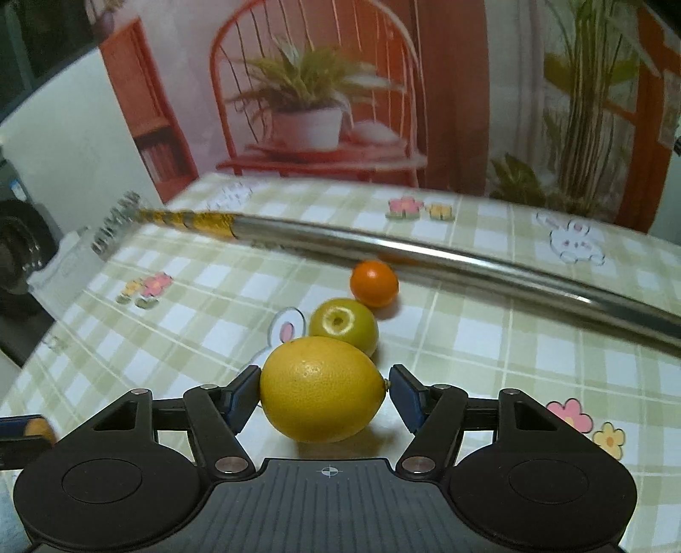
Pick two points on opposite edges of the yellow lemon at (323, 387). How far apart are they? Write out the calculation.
True span ≈ 4.7 cm
Endpoints: (323, 336), (323, 443)
Apparent span = 443 − 336 = 107 px
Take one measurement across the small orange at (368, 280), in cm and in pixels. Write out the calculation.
True span ≈ 3.9 cm
Endpoints: (352, 271), (396, 296)
Apparent span = √((396 − 352)² + (296 − 271)²) = 51 px
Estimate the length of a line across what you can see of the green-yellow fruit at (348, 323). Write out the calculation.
True span ≈ 4.5 cm
Endpoints: (314, 311), (378, 334)
Apparent span = √((378 − 314)² + (334 − 311)²) = 68 px
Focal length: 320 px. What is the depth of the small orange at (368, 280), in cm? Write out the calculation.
Distance = focal length × true span ÷ apparent span = 320 × 3.9 ÷ 51 = 24.5 cm
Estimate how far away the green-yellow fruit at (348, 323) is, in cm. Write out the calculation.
Distance = focal length × true span ÷ apparent span = 320 × 4.5 ÷ 68 = 21.2 cm
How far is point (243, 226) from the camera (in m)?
0.343
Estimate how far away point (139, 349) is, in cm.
27.4
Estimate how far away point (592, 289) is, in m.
0.192
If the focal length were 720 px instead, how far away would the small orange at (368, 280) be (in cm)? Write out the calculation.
Distance = focal length × true span ÷ apparent span = 720 × 3.9 ÷ 51 = 55.1 cm
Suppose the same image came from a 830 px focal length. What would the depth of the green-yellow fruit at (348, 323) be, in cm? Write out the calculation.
Distance = focal length × true span ÷ apparent span = 830 × 4.5 ÷ 68 = 54.9 cm
